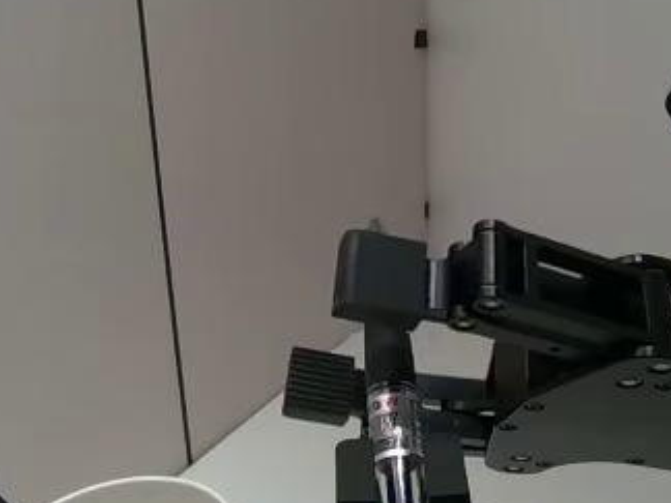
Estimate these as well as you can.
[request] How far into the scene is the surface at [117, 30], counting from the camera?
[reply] 46.0 cm
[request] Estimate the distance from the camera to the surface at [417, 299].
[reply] 16.7 cm
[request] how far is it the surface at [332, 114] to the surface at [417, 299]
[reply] 52.1 cm
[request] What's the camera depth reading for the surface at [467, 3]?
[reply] 75.5 cm
